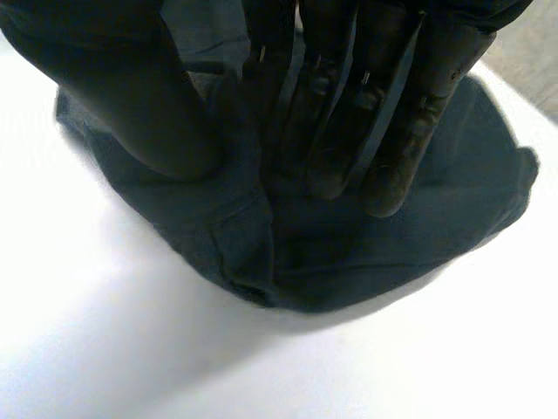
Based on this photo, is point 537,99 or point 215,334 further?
point 537,99

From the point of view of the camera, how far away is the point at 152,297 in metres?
0.21

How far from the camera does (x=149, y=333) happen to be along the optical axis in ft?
0.65

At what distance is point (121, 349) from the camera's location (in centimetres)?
19.0

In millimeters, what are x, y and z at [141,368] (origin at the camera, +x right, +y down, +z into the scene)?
(-73, 89, 186)

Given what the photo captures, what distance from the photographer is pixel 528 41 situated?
2.015 ft

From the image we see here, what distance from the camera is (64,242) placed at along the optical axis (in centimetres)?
21.5

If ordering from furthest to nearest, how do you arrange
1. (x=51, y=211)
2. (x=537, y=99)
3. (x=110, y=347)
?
(x=537, y=99) → (x=51, y=211) → (x=110, y=347)

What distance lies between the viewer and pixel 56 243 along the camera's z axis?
0.21m

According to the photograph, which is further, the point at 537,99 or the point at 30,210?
the point at 537,99

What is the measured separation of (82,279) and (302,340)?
138 mm

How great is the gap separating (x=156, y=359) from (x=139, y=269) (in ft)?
0.18

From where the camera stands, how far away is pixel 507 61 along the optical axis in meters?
0.64

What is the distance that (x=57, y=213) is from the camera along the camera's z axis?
223mm

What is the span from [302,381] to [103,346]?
0.11m

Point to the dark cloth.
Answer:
(288, 253)

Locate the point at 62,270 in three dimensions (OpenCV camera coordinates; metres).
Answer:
(-0.129, 0.038, 0.205)

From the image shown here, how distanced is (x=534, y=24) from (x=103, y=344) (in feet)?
2.63
